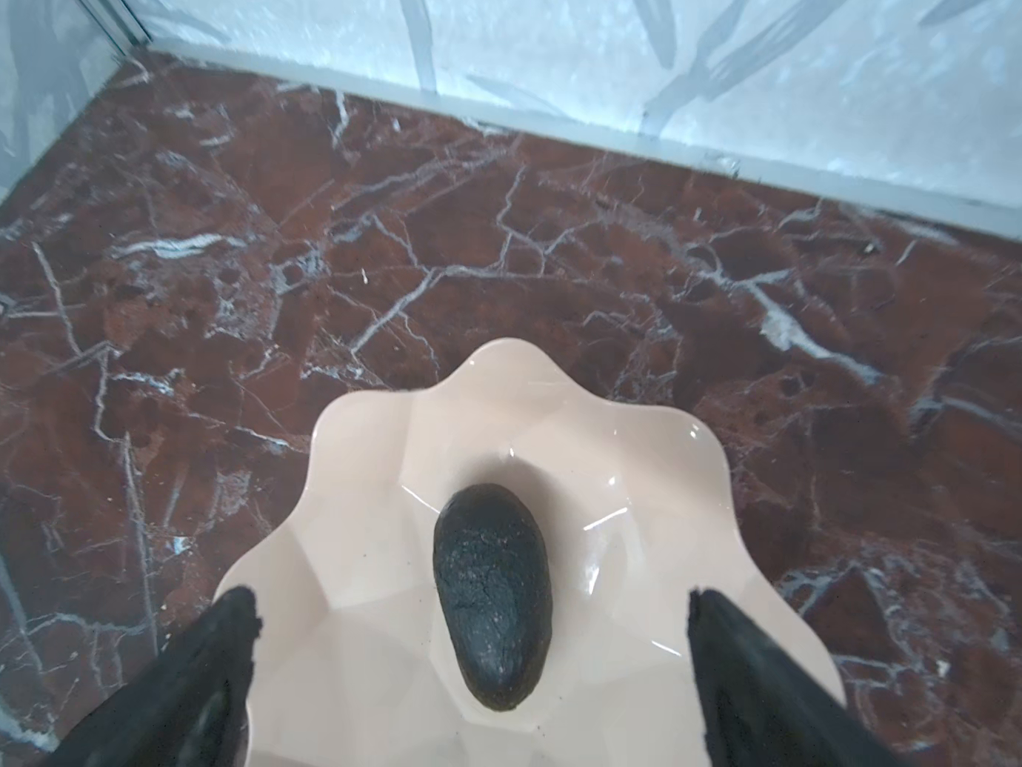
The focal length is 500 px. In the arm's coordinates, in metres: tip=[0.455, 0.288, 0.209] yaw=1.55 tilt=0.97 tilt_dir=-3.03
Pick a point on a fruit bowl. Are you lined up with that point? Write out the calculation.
Fruit bowl: pixel (619, 475)
Where the gripper would land, going straight down: (522, 609)
Offset right in the picture ≈ 0.052 m
Offset up in the picture ≈ 0.056 m
Picture right, in the arm's axes = (cos(yaw), sin(yaw)) = (cos(1.55), sin(1.55)) = (0.021, 1.000)
Picture up, in the arm's axes = (-sin(yaw), cos(yaw)) = (-1.000, 0.021)
Move = offset right × picture right + offset up × picture up = 0.052 × (0.021, 1.000) + 0.056 × (-1.000, 0.021) = (-0.055, 0.053) m
Goal = tip + move = (0.455, 0.288) + (-0.055, 0.053) = (0.400, 0.341) m
Length of the move = √((-0.055)² + 0.053²) = 0.076 m
Lined up (within 0.02 m)? 0.076 ≥ 0.02, so no
